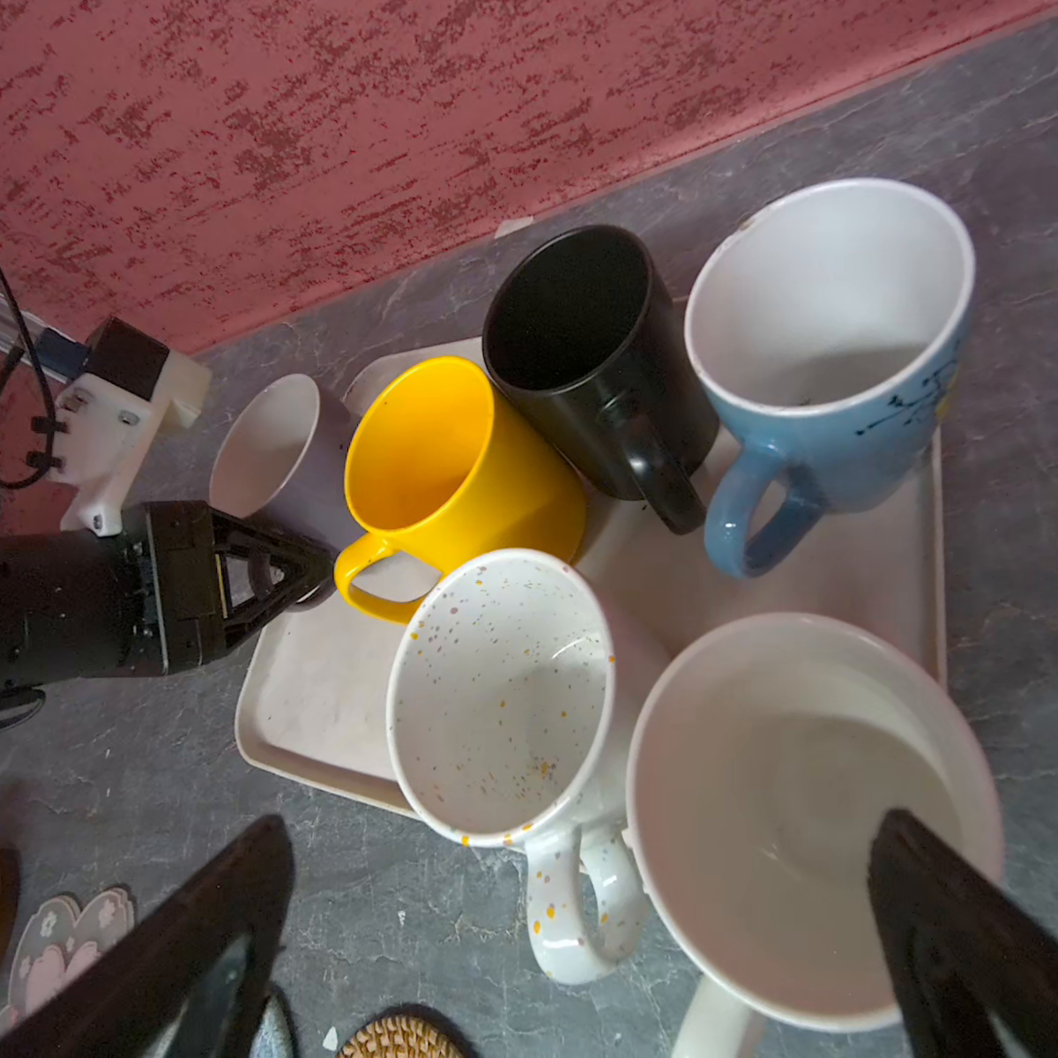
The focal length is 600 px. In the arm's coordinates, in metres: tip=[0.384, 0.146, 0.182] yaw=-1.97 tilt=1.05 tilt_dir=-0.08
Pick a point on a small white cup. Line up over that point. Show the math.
Small white cup: pixel (277, 448)
Where the gripper would land: (722, 855)
Offset right in the picture ~ -0.230 m
Offset up in the picture ~ 0.195 m
Picture right, in the arm's axes = (cos(yaw), sin(yaw)) = (cos(-1.97), sin(-1.97)) = (-0.389, -0.921)
Picture up, in the arm's axes = (-sin(yaw), cos(yaw)) = (0.921, -0.389)
Move = offset right * picture right + offset up * picture up = -0.230 * (-0.389, -0.921) + 0.195 * (0.921, -0.389) = (0.269, 0.136) m
Target = tip + move = (0.384, 0.146) + (0.269, 0.136) = (0.653, 0.282) m
Length of the move = sqrt(0.269**2 + 0.136**2) = 0.301 m
Lined up to begin with (within 0.02 m)? 0.301 >= 0.02, so no
